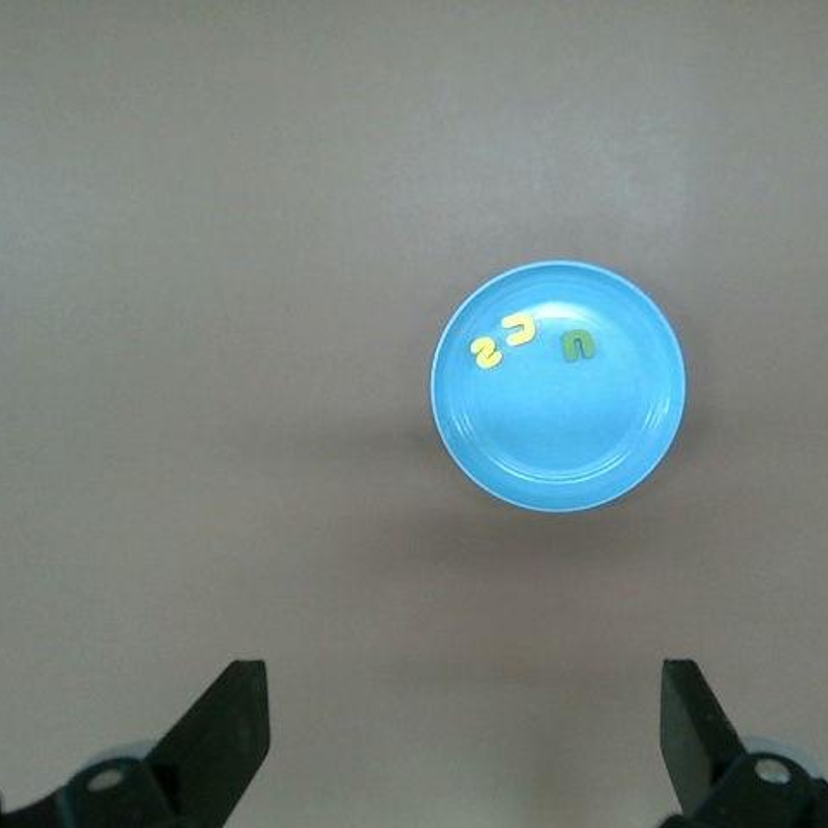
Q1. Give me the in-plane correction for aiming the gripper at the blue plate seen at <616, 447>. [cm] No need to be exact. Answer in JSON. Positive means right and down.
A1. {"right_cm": 10, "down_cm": -1}

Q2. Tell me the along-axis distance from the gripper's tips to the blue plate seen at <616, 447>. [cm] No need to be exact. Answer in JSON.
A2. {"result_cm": 38}

